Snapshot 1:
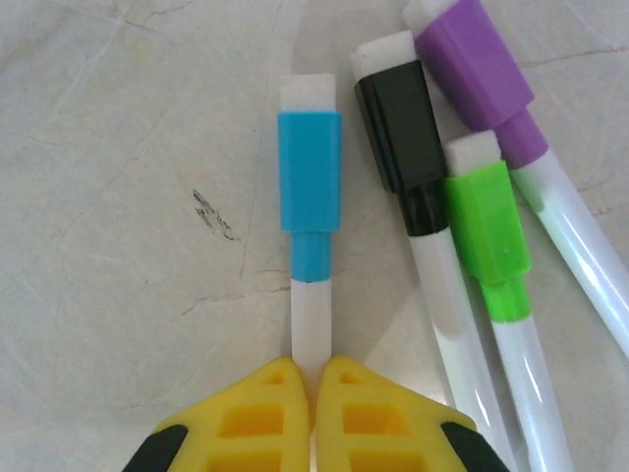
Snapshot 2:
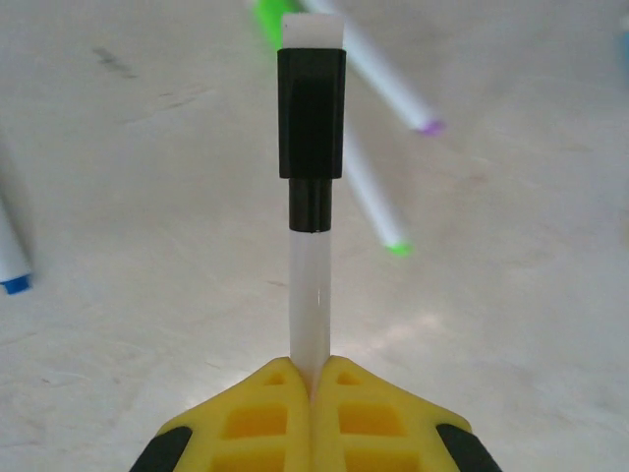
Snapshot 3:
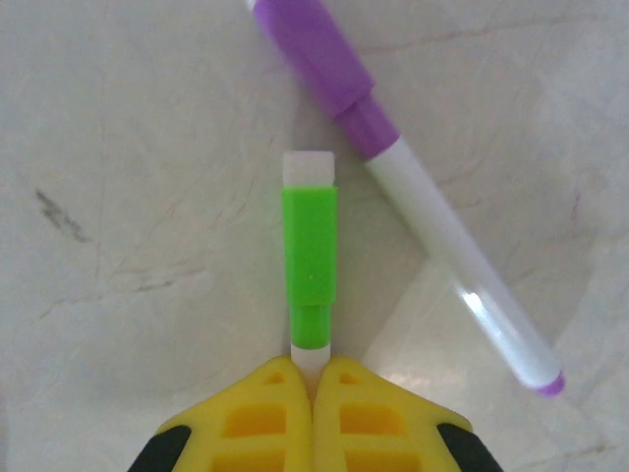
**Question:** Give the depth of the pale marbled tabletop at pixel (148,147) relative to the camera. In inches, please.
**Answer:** 3.2 in.

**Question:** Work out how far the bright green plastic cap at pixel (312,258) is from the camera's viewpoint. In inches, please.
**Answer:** 3.0 in.

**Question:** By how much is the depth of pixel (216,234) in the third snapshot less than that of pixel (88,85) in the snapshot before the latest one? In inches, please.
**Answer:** 1.8 in.

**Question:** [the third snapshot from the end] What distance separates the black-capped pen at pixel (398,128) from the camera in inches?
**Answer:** 3.0 in.

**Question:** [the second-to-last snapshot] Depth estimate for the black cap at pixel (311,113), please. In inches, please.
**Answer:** 2.9 in.

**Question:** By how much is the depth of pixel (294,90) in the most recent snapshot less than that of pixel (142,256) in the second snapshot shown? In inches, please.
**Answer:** 2.5 in.

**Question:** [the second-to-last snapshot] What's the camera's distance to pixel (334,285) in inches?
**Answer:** 6.4 in.

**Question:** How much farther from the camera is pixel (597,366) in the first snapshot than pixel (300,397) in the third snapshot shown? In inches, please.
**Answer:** 1.0 in.

